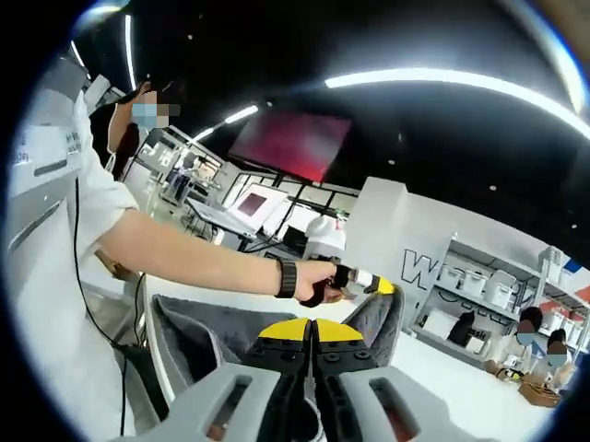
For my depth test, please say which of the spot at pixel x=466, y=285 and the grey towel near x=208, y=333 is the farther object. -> Seen from the camera, of the spot at pixel x=466, y=285 and the grey towel near x=208, y=333 the further one is the spot at pixel x=466, y=285.
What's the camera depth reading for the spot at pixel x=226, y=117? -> The spot at pixel x=226, y=117 appears at a camera distance of 370.8 cm.
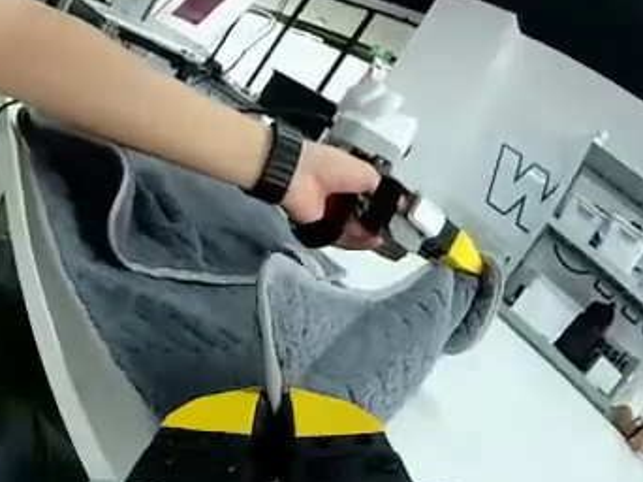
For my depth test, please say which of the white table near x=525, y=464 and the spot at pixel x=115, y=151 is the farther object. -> Seen from the camera, of the white table near x=525, y=464 and the spot at pixel x=115, y=151 the further one is the white table near x=525, y=464.
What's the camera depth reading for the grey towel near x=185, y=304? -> The grey towel near x=185, y=304 appears at a camera distance of 22.7 cm.
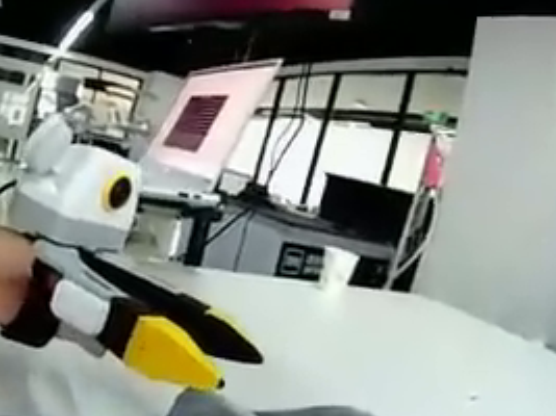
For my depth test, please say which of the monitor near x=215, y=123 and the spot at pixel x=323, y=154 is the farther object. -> Seen from the camera, of the monitor near x=215, y=123 and the spot at pixel x=323, y=154 the further one is the spot at pixel x=323, y=154.
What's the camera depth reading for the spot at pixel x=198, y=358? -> The spot at pixel x=198, y=358 appears at a camera distance of 19.1 cm.
